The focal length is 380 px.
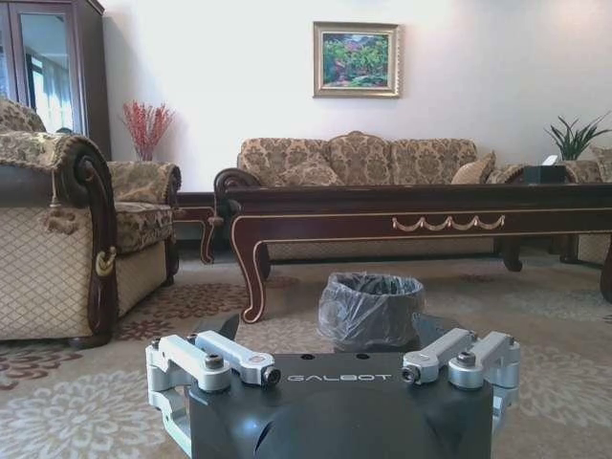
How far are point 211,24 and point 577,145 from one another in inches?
133.05

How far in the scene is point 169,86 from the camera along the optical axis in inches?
129.35

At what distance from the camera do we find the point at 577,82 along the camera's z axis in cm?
357.6

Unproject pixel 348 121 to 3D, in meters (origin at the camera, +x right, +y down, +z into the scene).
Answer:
(0.373, -1.036, 3.450)

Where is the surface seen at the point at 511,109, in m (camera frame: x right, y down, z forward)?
(1.926, -1.190, 3.547)

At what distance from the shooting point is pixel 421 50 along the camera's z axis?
3.433 metres

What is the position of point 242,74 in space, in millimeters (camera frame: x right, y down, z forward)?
(-578, -1425, 3326)

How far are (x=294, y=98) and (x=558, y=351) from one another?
9.485 ft

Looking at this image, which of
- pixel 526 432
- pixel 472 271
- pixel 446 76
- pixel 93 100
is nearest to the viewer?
pixel 526 432

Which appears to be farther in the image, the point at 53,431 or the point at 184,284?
the point at 184,284

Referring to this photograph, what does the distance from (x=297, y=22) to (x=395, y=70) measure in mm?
968

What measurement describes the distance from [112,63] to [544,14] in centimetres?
394.9

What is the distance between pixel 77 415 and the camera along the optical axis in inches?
32.82

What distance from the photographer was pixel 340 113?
135.32 inches

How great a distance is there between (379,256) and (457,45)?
7.350ft

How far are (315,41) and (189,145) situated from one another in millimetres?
1448

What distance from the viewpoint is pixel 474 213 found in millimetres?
1465

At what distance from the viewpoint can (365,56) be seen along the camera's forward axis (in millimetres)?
3387

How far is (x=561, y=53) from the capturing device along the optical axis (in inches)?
139.42

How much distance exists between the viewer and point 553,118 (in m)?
3.585

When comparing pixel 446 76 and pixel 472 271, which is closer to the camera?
pixel 472 271

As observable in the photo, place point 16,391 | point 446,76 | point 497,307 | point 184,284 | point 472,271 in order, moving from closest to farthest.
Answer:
1. point 16,391
2. point 497,307
3. point 184,284
4. point 472,271
5. point 446,76

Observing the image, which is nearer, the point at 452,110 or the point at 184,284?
the point at 184,284
